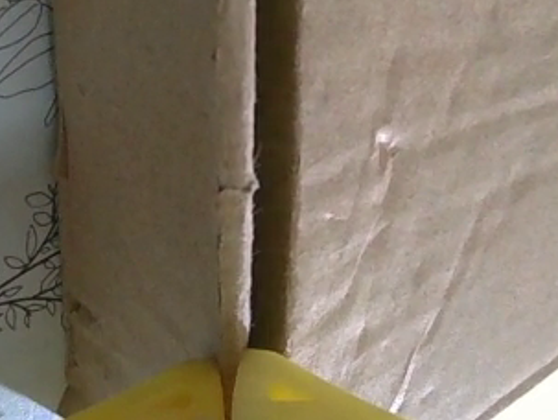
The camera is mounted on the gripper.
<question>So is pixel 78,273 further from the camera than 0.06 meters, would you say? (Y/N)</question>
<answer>Y</answer>
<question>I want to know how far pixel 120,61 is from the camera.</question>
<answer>approximately 9.8 centimeters</answer>
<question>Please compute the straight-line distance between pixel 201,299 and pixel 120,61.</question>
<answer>approximately 3.5 centimeters</answer>
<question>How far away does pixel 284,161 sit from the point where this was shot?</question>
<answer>approximately 10.5 centimeters</answer>
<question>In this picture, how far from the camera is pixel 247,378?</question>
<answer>approximately 8.6 centimeters</answer>
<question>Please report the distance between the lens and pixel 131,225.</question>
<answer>approximately 10.7 centimeters</answer>
